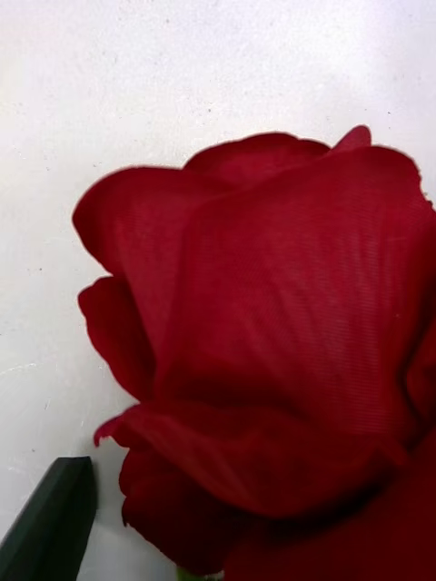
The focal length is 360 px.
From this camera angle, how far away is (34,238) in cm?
11.1

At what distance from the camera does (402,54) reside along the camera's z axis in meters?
0.116

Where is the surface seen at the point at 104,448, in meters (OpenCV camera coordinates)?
(-0.034, 0.048, 0.108)

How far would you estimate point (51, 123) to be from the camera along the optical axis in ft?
0.371

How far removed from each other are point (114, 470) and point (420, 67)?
0.531ft

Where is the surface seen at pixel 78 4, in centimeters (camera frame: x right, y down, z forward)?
(-4.5, -9.4, 11.6)

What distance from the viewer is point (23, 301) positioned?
0.360ft

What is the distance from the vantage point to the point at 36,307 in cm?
11.0

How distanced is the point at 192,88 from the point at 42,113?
49mm

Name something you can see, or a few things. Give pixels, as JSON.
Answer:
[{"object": "rose bloom", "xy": [273, 345]}]

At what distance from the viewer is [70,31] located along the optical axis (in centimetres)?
11.5

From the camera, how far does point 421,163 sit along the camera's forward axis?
11.5cm

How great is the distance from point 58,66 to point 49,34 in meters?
0.012

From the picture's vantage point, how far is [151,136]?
11.3 centimetres

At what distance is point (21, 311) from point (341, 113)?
0.120 metres
